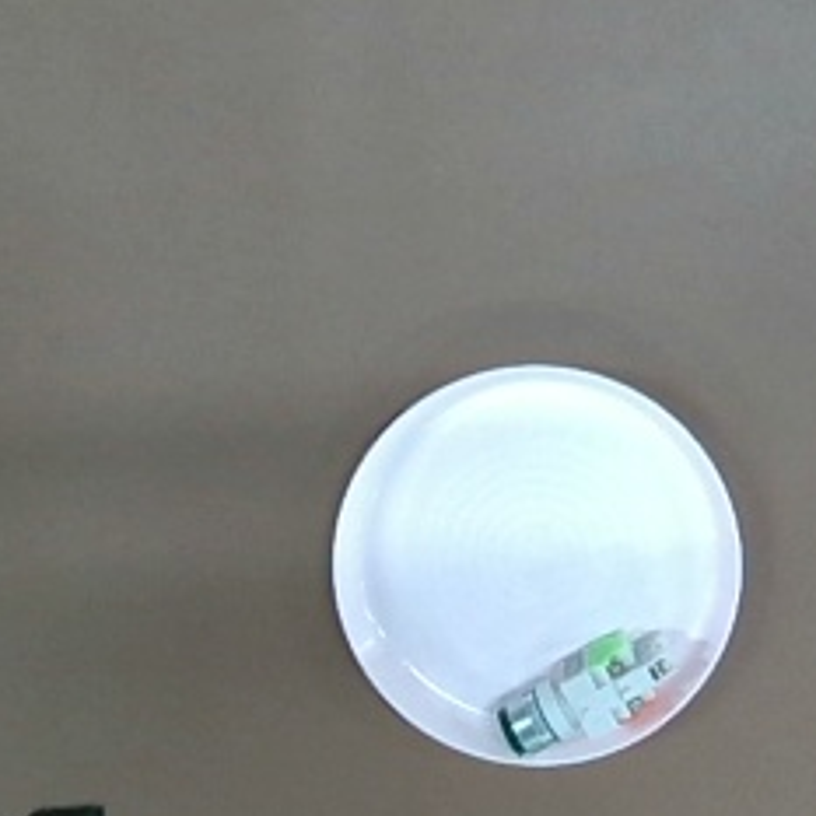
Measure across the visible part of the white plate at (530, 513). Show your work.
Real size: about 18.5 cm
Opposite edges: (334, 565), (740, 565)
Size in pixels = 740 - 334 = 406 px
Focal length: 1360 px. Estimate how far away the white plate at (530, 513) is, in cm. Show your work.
Depth = focal length * real size / size in pixels = 1360 * 18.5 / 406 = 62.0 cm
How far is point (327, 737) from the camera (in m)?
0.637
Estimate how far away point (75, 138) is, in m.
0.615
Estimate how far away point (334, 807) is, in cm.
63.9
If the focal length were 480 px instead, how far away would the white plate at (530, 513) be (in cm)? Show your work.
Depth = focal length * real size / size in pixels = 480 * 18.5 / 406 = 21.9 cm
